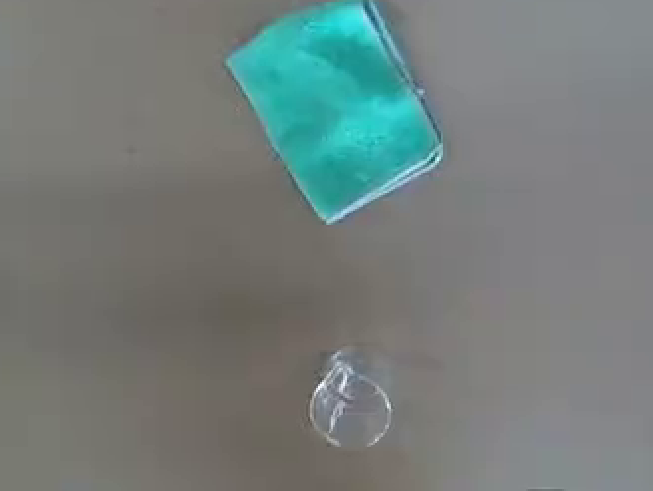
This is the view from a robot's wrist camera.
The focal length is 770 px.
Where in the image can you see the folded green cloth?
(332,108)

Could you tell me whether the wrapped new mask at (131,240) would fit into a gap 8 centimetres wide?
not visible

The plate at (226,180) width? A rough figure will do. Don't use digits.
not in view

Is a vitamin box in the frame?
no

